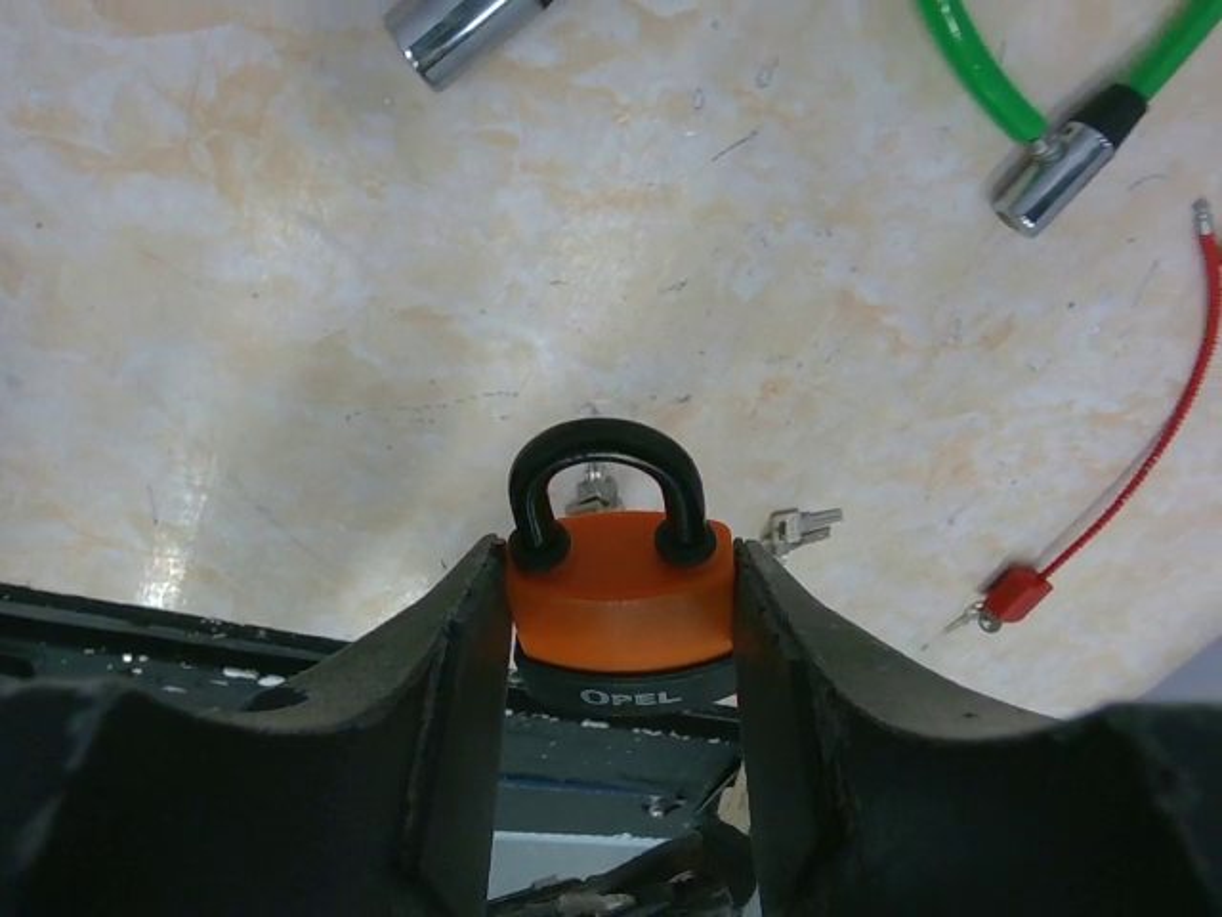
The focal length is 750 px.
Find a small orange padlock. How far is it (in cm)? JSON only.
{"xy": [621, 597], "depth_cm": 12.9}
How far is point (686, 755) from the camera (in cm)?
50.4
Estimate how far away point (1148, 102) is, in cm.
29.5
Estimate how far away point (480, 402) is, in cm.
30.6
